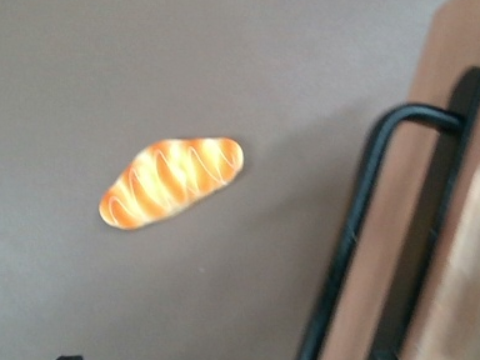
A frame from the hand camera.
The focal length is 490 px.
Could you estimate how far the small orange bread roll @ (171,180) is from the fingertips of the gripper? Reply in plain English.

approx 26.3 cm

